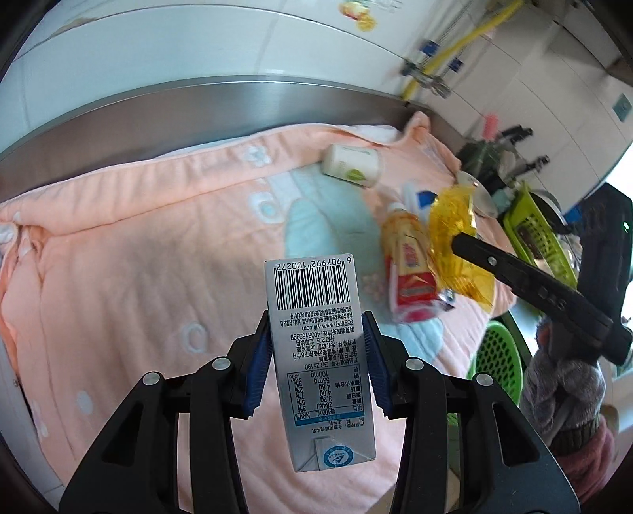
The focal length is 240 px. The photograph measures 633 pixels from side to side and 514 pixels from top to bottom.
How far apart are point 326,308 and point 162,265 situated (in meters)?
0.20

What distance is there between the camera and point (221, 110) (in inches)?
10.75

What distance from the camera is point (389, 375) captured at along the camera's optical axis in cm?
7.3

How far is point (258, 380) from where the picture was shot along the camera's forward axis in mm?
79

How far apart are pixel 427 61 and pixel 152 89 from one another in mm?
617

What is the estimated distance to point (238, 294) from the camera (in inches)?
9.27

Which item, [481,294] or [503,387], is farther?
[503,387]

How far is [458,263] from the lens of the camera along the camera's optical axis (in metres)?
0.18

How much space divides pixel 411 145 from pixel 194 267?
0.68 m

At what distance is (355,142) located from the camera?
463mm

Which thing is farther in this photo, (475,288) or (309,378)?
(475,288)

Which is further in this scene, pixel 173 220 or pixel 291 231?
pixel 291 231

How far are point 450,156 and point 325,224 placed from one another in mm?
579

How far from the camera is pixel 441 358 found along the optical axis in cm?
29.4

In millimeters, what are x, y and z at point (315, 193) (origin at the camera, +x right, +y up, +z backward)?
(-4, 92, -358)

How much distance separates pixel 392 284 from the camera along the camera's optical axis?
0.897 feet

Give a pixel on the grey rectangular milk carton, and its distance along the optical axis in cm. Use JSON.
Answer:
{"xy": [317, 356], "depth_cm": 10.2}

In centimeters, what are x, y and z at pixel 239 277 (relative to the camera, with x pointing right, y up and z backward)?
(-8.2, -2.3, -24.6)
